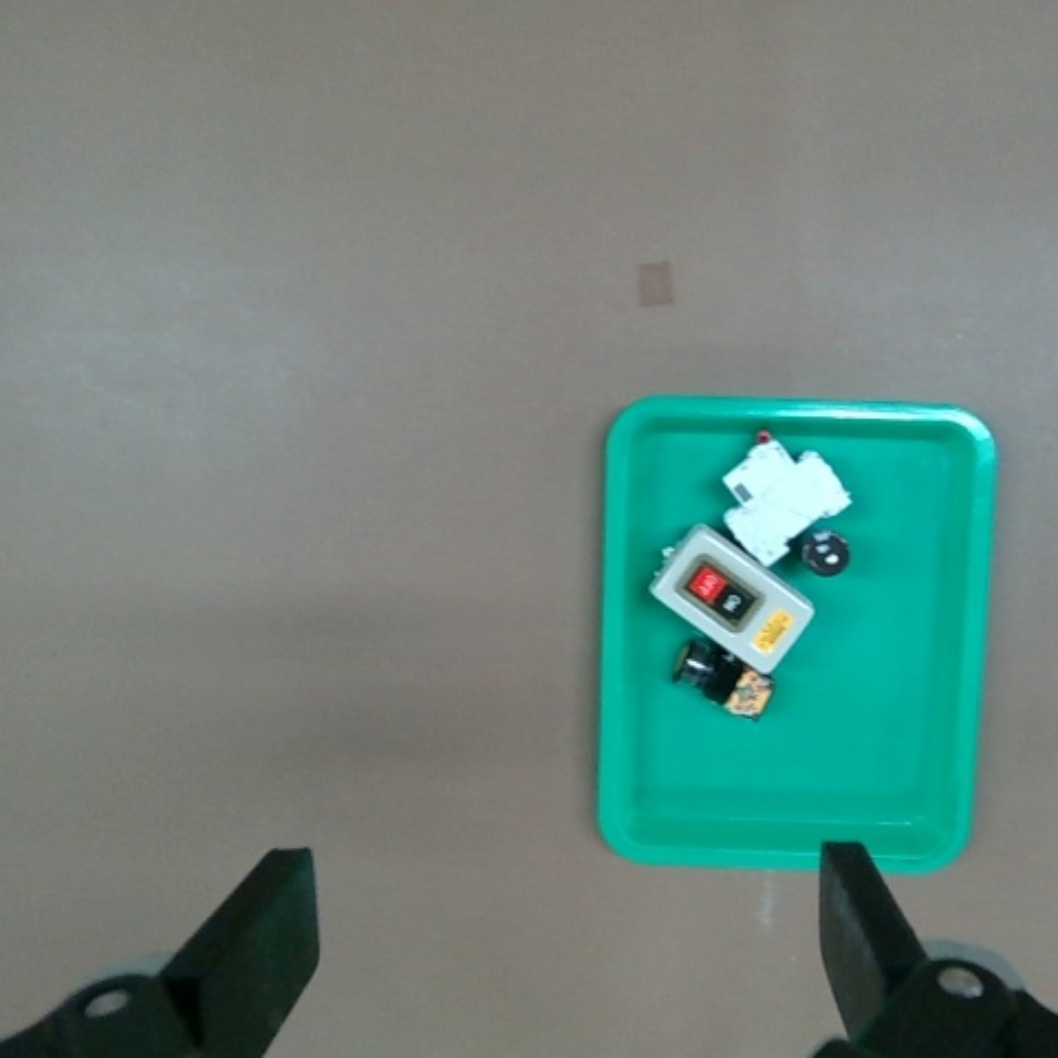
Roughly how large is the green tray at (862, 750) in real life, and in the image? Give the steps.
Actual size ≈ 32.9 cm
Opposite edges: (787, 866), (803, 401)
Size in pixels = √((803 - 787)² + (866 - 401)²) = 465 px
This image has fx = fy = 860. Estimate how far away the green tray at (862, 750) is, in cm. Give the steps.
Depth = focal length × actual size / size in pixels = 860 × 32.9 / 465 = 60.8 cm
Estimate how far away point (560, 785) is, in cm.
63.7
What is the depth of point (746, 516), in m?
0.576
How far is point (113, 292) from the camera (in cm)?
61.3
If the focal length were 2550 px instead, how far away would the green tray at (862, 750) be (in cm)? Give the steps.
Depth = focal length × actual size / size in pixels = 2550 × 32.9 / 465 = 180.4 cm
